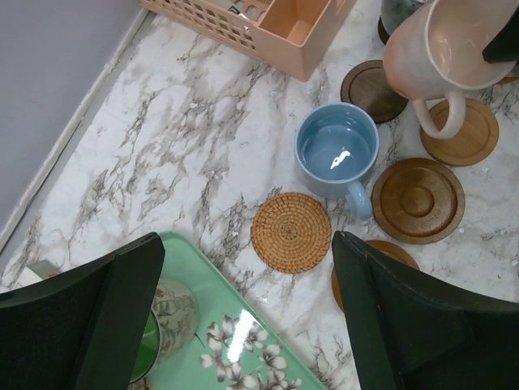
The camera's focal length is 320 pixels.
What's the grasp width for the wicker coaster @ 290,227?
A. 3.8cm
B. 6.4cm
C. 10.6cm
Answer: C
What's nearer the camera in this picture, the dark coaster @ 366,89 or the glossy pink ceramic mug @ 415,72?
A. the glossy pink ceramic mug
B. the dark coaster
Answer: A
